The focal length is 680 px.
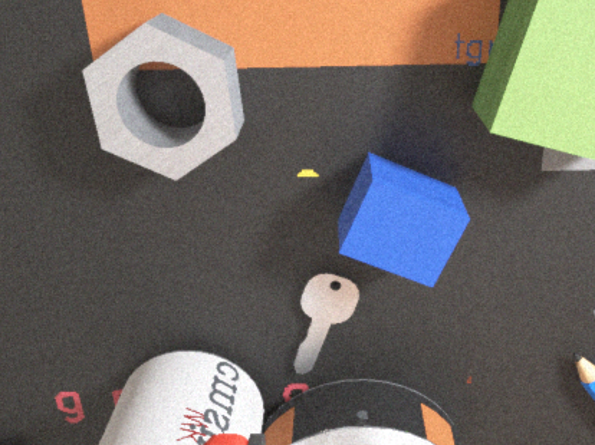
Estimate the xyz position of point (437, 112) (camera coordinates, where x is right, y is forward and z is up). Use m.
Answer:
(0.044, 0.212, 0.035)

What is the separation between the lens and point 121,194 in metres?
0.229

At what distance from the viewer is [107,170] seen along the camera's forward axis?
22.6 centimetres

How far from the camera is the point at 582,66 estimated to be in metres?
0.176

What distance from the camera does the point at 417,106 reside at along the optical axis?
0.694 ft

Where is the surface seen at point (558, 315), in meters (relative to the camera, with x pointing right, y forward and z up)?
(0.096, 0.240, -0.034)

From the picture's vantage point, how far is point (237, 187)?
226 mm

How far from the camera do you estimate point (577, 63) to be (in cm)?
17.6

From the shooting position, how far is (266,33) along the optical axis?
0.674 ft

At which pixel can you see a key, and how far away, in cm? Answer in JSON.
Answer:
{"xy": [324, 312], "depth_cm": 24.0}

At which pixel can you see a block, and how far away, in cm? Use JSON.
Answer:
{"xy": [401, 220], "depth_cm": 20.0}

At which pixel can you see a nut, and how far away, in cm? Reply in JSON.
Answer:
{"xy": [137, 125], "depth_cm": 20.5}

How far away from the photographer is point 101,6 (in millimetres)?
205
